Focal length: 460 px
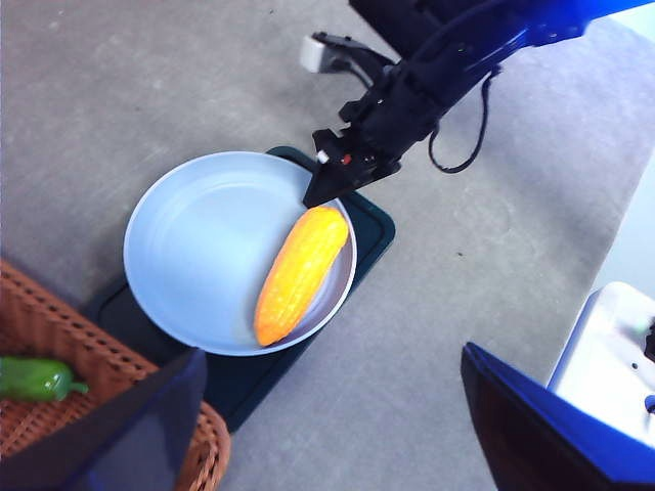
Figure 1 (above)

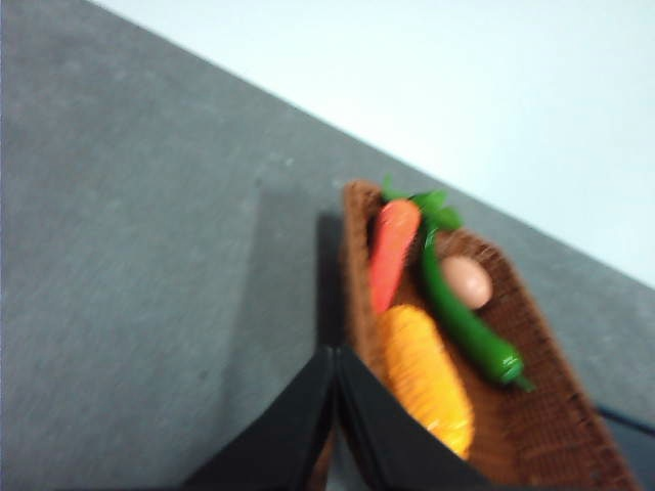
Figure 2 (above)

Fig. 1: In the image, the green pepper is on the left.
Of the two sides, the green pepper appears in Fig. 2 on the right.
